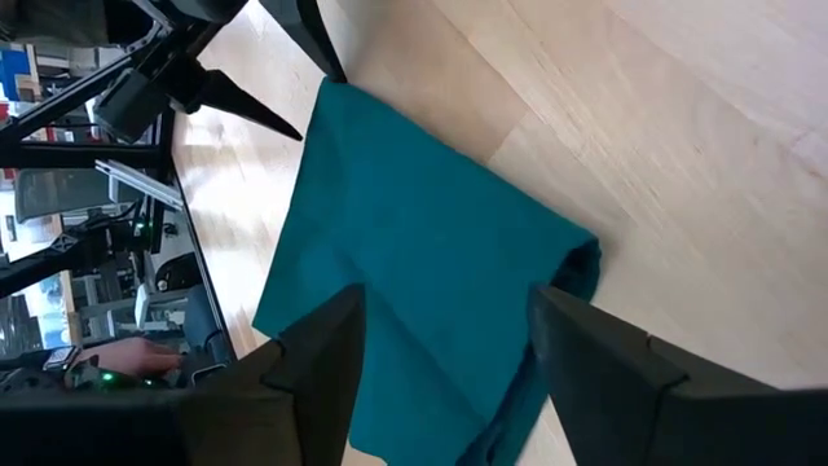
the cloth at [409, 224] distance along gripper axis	14 cm
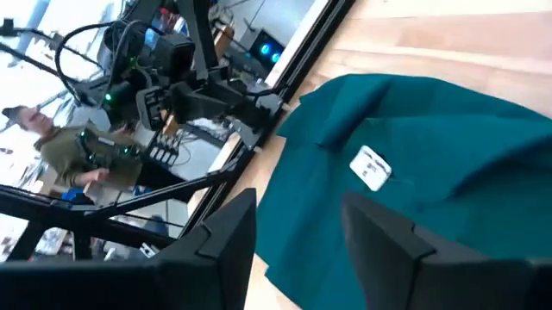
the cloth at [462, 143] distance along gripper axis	13 cm
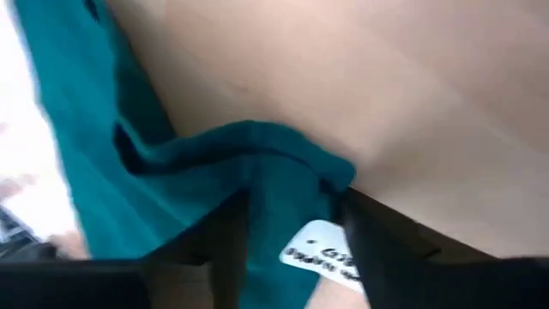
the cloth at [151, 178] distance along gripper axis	3 cm
